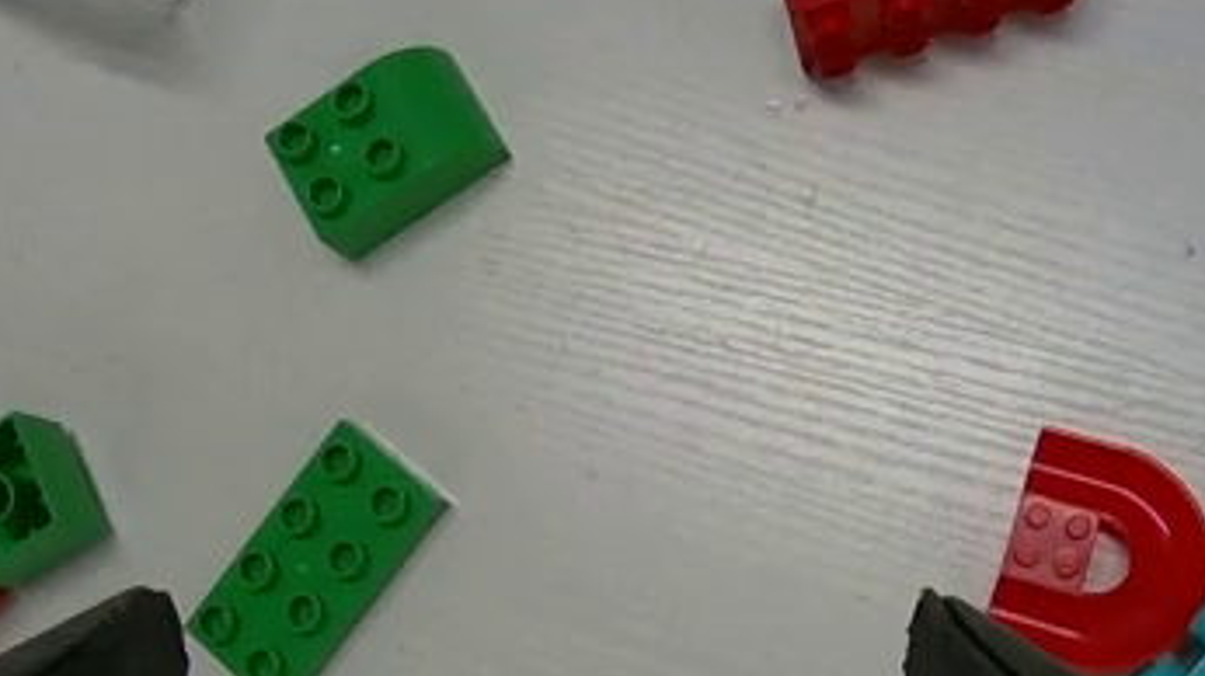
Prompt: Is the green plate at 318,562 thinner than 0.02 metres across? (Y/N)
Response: N.

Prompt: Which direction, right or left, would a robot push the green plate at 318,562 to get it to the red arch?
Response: Right.

